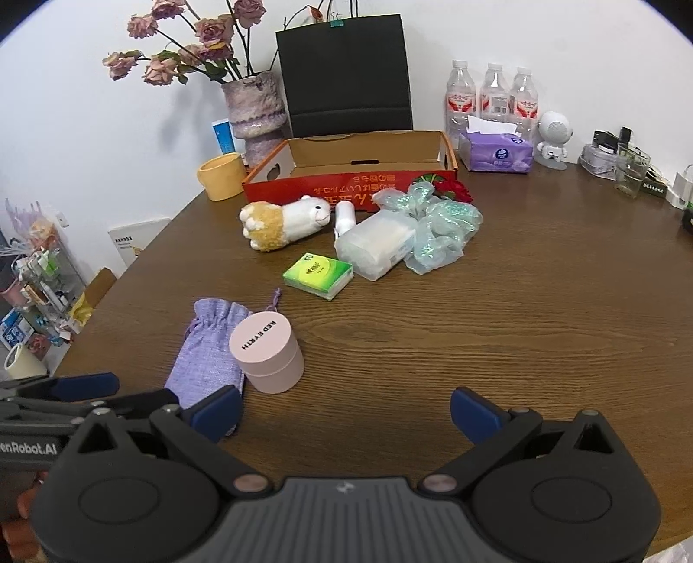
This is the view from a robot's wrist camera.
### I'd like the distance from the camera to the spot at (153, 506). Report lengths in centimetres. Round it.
The camera is 4 cm from the spot at (153, 506).

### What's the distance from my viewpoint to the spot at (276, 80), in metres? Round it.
About 0.61 m from the camera.

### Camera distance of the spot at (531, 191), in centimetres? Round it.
Depth: 49 cm.

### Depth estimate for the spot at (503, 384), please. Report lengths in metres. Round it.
0.25 m from the camera.

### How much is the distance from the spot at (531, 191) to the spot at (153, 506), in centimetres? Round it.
Roughly 63 cm.

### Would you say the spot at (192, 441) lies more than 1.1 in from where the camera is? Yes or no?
yes

